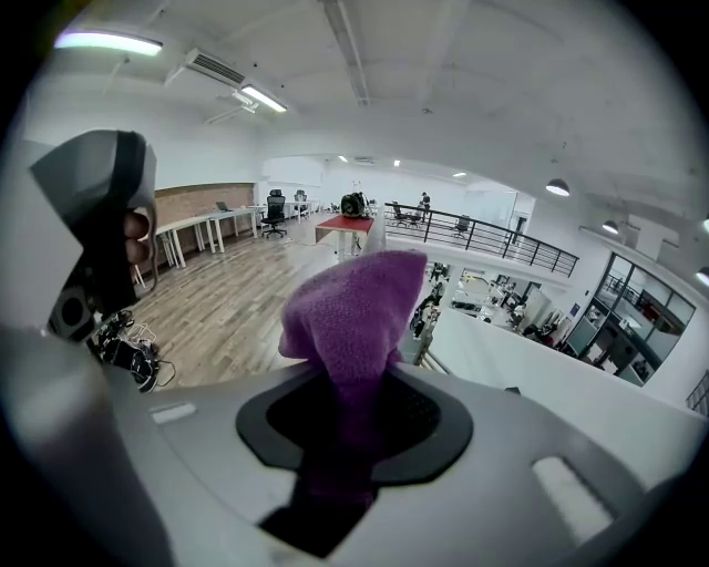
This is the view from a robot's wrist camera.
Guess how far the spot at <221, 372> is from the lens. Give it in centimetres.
~93.9 centimetres
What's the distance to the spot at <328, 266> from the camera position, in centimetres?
~276.6 centimetres
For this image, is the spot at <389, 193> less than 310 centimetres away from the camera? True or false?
false
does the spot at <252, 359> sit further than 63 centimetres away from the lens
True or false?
true
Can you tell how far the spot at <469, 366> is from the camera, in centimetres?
~179.7 centimetres
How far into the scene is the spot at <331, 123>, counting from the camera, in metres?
~3.170 metres
